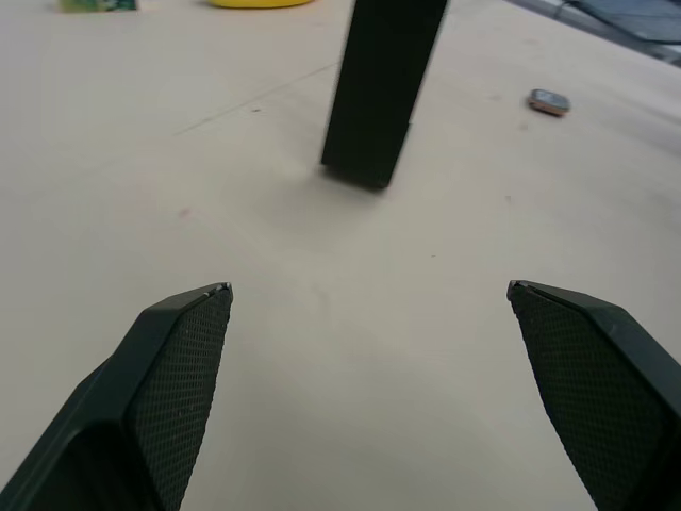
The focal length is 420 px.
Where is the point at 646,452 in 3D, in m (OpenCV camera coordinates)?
(0.045, 0.028, 0.060)

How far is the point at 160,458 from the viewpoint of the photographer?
6.4cm

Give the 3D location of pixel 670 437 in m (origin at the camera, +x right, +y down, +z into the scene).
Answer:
(0.045, 0.024, 0.056)

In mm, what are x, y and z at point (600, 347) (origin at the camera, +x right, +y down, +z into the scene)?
(44, 15, 69)

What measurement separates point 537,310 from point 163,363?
0.246 ft

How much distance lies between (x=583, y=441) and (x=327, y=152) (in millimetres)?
242

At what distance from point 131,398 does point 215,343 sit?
37 millimetres

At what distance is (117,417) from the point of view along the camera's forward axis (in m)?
0.055

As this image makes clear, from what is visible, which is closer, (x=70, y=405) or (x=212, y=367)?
(x=70, y=405)

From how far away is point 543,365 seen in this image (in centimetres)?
8.9

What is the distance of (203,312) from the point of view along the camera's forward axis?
0.283ft

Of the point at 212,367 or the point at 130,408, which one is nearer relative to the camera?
the point at 130,408

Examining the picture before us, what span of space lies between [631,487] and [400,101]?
22.7cm

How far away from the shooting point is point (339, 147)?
0.281m

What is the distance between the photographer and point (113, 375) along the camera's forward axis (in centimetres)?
6.2

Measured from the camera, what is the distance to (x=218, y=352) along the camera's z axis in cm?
9.7

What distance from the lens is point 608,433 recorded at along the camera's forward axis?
0.067 meters

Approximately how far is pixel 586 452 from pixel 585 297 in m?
0.028

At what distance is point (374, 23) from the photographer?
22.4 cm

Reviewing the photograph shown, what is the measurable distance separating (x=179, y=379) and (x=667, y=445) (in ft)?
0.241
